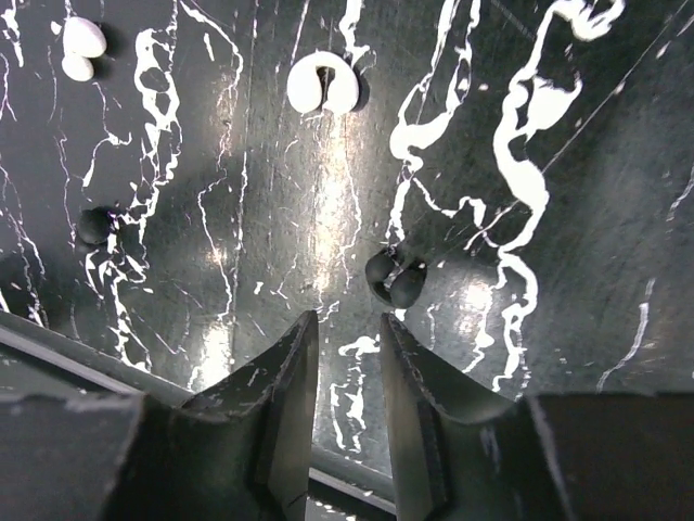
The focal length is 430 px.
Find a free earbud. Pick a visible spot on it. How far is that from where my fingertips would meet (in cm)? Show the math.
Where the fingertips would meet: pixel (346, 320), depth ≈ 14.9 cm
Free earbud: pixel (305, 89), depth ≈ 16.5 cm
Ahead = object depth - fingertip depth = 16.5 - 14.9 = 1.6 cm
Right of the fingertips ≈ -1.6 cm
Down from the fingertips ≈ -8.8 cm
Distance = √(ahead² + right² + down²) = √(1.6² + (-1.6)² + (-8.8)²) = 9.1 cm
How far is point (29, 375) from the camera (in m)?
0.326
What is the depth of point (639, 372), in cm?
17.0
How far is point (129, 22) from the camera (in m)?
0.194
